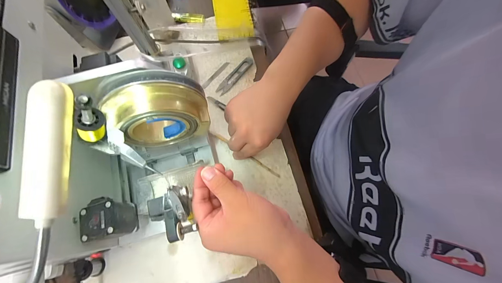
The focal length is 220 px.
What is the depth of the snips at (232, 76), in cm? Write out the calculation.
Opposite edges: (251, 58), (219, 92)
Real span ≈ 9.8 cm
Apparent span = √((251 - 219)² + (92 - 58)²) = 47 px
Distance from the camera = focal length · real span / apparent span = 220 · 9.8 / 47 = 45.9 cm
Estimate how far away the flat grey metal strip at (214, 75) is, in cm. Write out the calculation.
Opposite edges: (202, 87), (228, 62)
Real span ≈ 7.7 cm
Apparent span = √((228 - 202)² + (87 - 62)²) = 36 px
Distance from the camera = focal length · real span / apparent span = 220 · 7.7 / 36 = 47.1 cm
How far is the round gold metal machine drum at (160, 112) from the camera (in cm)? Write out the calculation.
Opposite edges: (98, 108), (207, 108)
Real span ≈ 13.1 cm
Apparent span = 207 - 98 = 109 px
Distance from the camera = focal length · real span / apparent span = 220 · 13.1 / 109 = 26.4 cm
